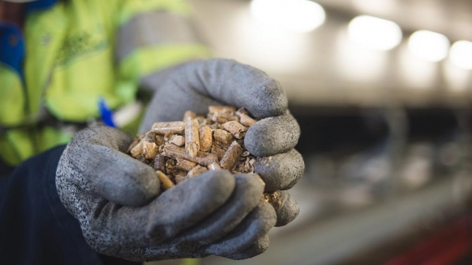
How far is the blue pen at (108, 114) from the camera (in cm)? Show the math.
Opposite edges: (102, 97), (109, 126)
Physical size across the line of sight: about 2.7 cm
Apparent size = sqrt((109 - 102)^2 + (126 - 97)^2) = 30 px
Focal length: about 470 px
Depth = focal length * physical size / apparent size = 470 * 2.7 / 30 = 42.3 cm
